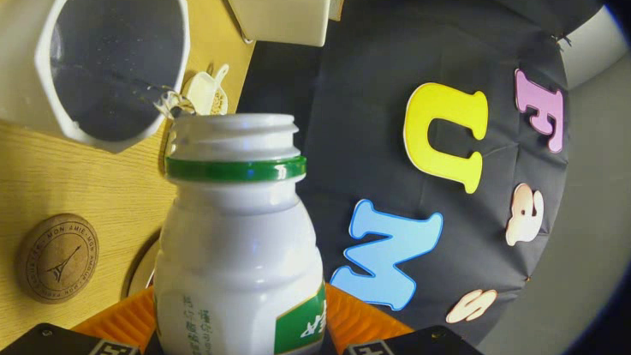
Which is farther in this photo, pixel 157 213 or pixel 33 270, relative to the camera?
pixel 157 213

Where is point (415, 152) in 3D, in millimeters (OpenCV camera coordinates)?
(273, -74, 722)

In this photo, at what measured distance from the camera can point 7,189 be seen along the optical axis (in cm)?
9.2

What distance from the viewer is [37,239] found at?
0.120 meters

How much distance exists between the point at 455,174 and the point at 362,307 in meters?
0.742

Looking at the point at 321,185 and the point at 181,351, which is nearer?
the point at 181,351

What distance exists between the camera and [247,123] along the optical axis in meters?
0.072

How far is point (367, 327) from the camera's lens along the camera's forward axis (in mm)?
95

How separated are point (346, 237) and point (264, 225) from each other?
660 millimetres

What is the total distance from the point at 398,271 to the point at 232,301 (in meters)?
0.760

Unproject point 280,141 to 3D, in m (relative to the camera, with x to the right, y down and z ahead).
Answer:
(-0.010, -0.012, 0.078)

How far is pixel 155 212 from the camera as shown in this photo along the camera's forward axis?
310 millimetres

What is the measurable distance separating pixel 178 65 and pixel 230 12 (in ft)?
1.381

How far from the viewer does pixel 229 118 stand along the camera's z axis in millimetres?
70

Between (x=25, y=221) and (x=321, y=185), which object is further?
(x=321, y=185)

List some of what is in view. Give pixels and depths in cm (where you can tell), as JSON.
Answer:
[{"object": "round cork coaster", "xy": [56, 257], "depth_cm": 14.1}, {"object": "small white bottle", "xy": [236, 261], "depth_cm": 6.8}, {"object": "white cup", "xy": [76, 51]}]

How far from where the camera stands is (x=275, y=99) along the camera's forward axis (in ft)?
2.199

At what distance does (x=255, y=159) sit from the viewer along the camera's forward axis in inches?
2.85
